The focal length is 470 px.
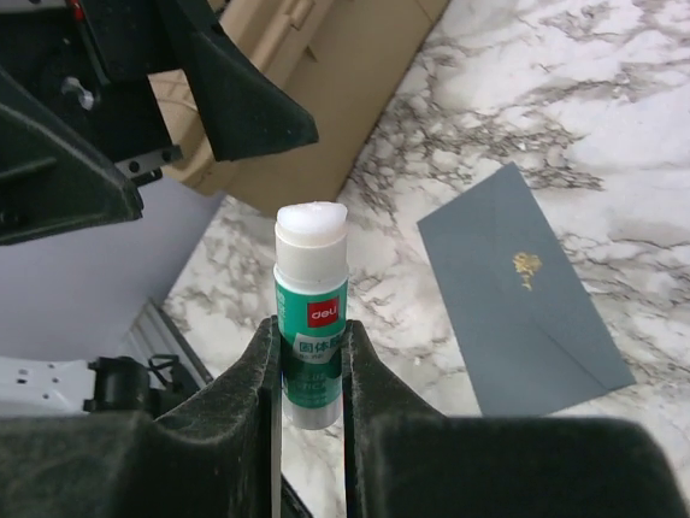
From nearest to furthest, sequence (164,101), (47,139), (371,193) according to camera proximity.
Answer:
(47,139), (164,101), (371,193)

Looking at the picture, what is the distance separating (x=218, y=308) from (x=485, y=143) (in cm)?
42.2

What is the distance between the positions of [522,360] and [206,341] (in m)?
0.446

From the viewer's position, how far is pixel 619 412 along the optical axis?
1.025 ft

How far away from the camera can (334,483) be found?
1.424 feet

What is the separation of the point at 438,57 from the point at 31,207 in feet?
1.679

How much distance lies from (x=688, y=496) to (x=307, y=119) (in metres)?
0.304

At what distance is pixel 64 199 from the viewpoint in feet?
0.521

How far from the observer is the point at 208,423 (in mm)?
73

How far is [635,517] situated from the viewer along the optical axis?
0.029 meters

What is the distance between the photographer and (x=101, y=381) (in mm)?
506

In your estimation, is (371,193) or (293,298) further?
(371,193)

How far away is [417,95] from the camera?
569 millimetres

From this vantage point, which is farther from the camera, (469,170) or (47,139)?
(469,170)

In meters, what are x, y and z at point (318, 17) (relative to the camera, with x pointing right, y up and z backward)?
(-0.026, 0.237, -0.464)

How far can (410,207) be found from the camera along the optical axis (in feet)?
1.665

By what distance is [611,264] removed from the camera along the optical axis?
1.158 ft

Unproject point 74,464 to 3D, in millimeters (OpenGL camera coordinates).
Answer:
(-18, -14, -31)

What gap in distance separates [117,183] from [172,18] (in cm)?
13.0

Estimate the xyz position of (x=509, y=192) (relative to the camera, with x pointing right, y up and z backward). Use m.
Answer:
(0.151, 0.061, -0.433)

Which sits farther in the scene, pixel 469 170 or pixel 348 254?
pixel 348 254

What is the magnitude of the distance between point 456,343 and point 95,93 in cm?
32.3

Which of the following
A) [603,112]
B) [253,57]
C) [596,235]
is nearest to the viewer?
[596,235]
